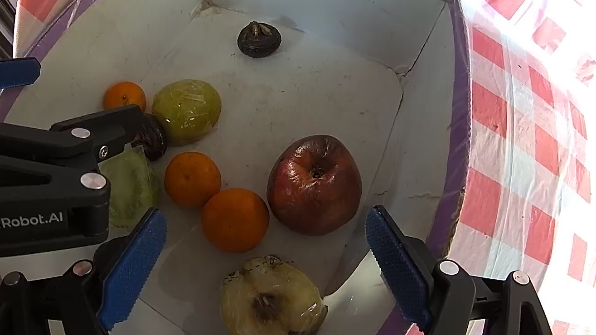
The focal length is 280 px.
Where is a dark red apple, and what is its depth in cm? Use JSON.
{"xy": [314, 182], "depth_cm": 15.6}
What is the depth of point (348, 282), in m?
0.148
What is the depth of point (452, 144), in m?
0.109
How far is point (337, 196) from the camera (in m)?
0.152
